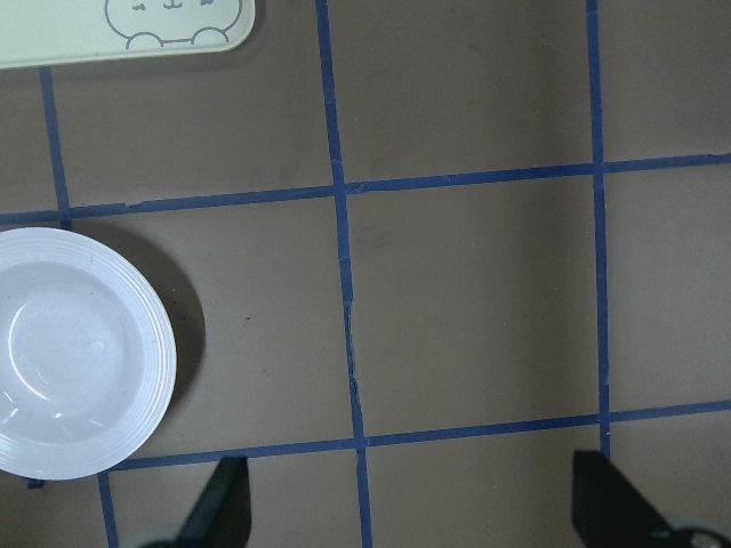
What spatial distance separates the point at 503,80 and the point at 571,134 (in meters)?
0.080

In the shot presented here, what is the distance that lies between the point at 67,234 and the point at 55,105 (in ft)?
0.387

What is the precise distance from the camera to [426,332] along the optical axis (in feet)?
1.636

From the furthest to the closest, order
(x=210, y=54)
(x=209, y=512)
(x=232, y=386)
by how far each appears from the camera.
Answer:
(x=232, y=386) > (x=210, y=54) > (x=209, y=512)

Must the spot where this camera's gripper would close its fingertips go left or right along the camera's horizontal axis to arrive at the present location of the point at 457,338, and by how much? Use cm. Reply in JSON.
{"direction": "right", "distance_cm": 7.3}

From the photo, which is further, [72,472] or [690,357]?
[690,357]

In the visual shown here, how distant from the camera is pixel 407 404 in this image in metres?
0.506

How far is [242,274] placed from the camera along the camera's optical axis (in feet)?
1.590

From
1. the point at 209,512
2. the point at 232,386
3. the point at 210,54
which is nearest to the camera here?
the point at 209,512

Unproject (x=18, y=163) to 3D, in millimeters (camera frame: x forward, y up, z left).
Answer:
(465, 97, 307)

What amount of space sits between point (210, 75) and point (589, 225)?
36.8cm

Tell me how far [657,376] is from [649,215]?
0.512 feet

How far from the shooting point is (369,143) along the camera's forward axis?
47.7cm

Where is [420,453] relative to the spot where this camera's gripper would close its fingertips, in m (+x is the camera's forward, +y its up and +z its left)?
(0.352, -0.116, -0.039)

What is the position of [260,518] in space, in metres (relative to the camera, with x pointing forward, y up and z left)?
(0.512, -0.236, 0.103)

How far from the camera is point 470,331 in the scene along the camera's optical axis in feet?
1.642

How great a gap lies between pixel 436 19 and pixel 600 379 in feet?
1.203

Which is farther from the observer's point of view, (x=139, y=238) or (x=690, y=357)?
(x=690, y=357)

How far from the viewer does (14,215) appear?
470mm

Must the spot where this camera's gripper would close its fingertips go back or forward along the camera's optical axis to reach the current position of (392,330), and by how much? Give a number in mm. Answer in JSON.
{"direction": "forward", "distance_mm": 337}

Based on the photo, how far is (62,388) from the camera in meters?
0.483

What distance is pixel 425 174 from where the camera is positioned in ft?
1.581

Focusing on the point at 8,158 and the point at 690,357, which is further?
the point at 690,357

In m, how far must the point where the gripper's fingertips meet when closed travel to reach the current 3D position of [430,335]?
0.342

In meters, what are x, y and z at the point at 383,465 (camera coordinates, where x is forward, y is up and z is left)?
(0.512, -0.184, -0.015)

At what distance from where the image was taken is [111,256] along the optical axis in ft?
1.454

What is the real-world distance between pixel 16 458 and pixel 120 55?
364 millimetres
